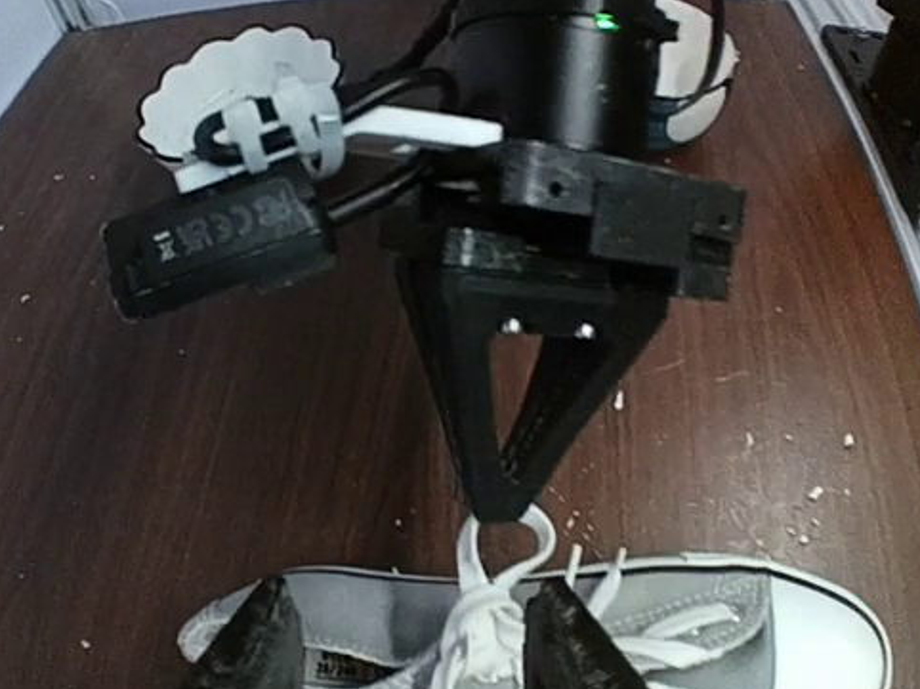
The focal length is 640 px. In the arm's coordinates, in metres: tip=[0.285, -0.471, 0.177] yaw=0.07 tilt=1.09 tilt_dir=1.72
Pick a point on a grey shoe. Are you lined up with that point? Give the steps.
Grey shoe: pixel (726, 634)
Spot straight below the gripper: (459, 653)
Gap right in the image ≈ 0.089 m
Gap up in the image ≈ -0.001 m
Image right, in the arm's axes = (cos(yaw), sin(yaw)) = (cos(0.07), sin(0.07)) = (0.998, 0.070)
Image up, in the arm's axes = (-sin(yaw), cos(yaw)) = (-0.070, 0.998)
Move = gap right × image right + gap up × image up = 0.089 × (0.998, 0.070) + (-0.001) × (-0.070, 0.998) = (0.089, 0.005) m
Target = tip + move = (0.285, -0.471) + (0.089, 0.005) = (0.374, -0.466) m
Length of the move = √(0.089² + 0.005²) = 0.089 m
Lined up (within 0.02 m)? 0.089 ≥ 0.02, so no
